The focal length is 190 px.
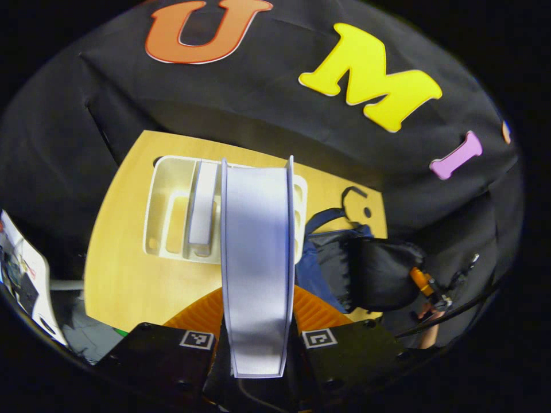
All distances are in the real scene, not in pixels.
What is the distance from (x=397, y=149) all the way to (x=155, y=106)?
82.4 centimetres

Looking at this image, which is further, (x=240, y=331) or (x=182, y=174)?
(x=182, y=174)

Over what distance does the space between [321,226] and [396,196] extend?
43.0cm

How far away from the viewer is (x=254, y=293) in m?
0.091

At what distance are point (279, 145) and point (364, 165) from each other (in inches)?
13.02

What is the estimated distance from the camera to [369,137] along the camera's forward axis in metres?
0.502

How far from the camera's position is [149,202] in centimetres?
30.7

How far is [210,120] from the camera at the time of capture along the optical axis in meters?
0.492

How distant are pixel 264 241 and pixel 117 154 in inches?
39.85

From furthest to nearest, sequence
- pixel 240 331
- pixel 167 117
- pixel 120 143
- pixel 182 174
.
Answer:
pixel 120 143
pixel 167 117
pixel 182 174
pixel 240 331

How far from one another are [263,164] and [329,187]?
27.8cm

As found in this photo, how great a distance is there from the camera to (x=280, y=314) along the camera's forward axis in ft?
0.296

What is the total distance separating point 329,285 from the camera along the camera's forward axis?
1.703 feet

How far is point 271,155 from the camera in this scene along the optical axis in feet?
2.183

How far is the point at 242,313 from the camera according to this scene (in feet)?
0.288

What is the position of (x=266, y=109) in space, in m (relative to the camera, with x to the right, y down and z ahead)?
(-0.018, -0.313, 0.449)

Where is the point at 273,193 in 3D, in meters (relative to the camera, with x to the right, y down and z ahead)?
(-0.001, -0.008, 0.101)

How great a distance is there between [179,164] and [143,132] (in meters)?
0.390

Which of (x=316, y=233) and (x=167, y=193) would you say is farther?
(x=316, y=233)

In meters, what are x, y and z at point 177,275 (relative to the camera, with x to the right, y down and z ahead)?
(-0.251, 0.205, 0.394)

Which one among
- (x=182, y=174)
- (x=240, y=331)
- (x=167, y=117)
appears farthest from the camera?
(x=167, y=117)

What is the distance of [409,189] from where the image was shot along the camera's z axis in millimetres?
636

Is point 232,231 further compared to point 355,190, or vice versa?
point 355,190
